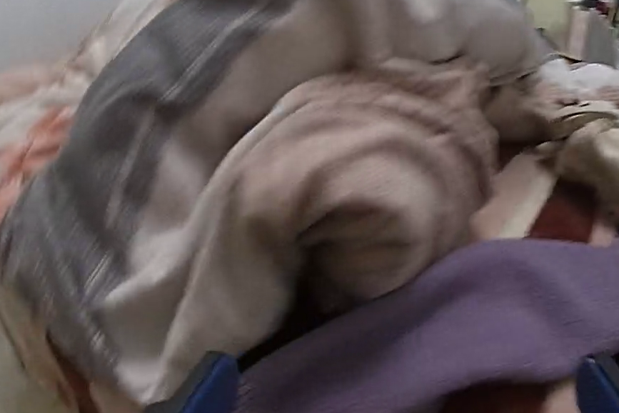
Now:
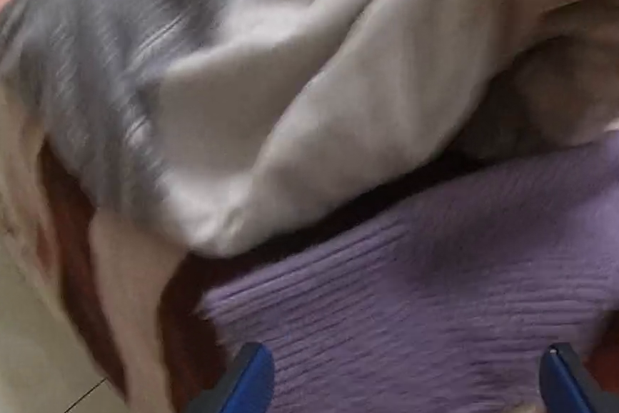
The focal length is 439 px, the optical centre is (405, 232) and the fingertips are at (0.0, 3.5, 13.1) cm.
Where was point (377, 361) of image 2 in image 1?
out of view
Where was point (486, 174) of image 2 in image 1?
[321, 329]
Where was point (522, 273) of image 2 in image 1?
[333, 402]
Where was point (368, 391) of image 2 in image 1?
out of view
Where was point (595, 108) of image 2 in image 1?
[370, 276]
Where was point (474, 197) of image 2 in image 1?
[298, 355]
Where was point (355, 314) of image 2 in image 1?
out of view
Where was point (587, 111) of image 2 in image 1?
[367, 279]
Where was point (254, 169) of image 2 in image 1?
[162, 359]
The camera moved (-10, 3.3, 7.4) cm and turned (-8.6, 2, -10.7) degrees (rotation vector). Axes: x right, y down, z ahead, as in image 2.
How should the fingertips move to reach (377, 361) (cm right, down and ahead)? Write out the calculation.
In image 1: out of view, so can't triangulate
Depth by eye: about 14.0 cm
Right of the camera: about -0.9 cm
Down from the camera: about 4.3 cm
Offset = (right, down, depth) - fingertips = (-0.9, 4.3, 14.0) - (0.0, 3.5, 13.1) = (-0.9, 0.8, 0.9) cm
Is that point where the fingertips would close? maybe
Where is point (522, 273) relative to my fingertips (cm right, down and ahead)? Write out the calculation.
In image 1: (333, 402)
Lens distortion: small
Without the rotation = (333, 402) rotated by (8.6, -2, 10.7) degrees = (297, 314)
Parallax in x = 297 - 522 = -225 px
Pixels from centre = 297 - 405 = -108 px
Depth = (focal length * move right - pixels from centre * move ahead) / parallax = (439 * (-10) - (-108) * 7.4) / (-225) = (-4390 - (-799.2)) / (-225) = -3590.8 / (-225) = 16.0 cm
Right of the camera = (x - centre x) * depth / focal length = (522 - 405) * 16.0 / 439 = 4.3 cm
Down from the camera = (y - centre y) * depth / focal length = (273 - 232) * 16.0 / 439 = 1.5 cm
Offset = (right, down, depth) - fingertips = (4.3, 1.5, 16.0) - (0.0, 3.5, 13.1) = (4.3, -2.0, 2.9) cm
Is that point where the fingertips would close? no
